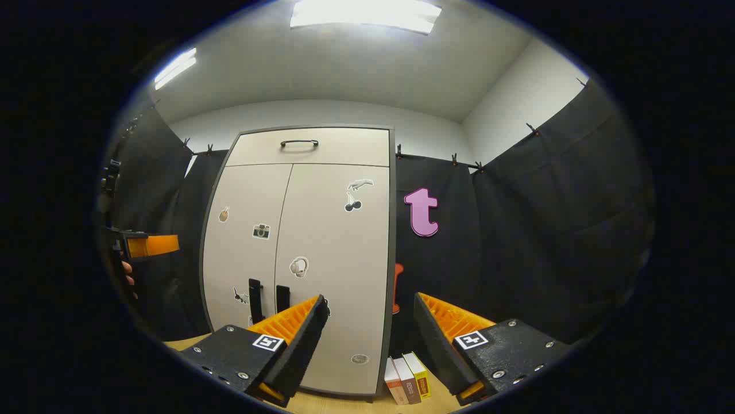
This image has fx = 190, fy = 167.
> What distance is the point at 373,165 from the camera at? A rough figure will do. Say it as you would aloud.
fifty centimetres
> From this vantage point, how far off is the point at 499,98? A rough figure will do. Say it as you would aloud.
one hundred thirty-four centimetres
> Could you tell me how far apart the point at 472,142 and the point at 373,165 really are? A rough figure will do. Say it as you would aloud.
two hundred sixteen centimetres
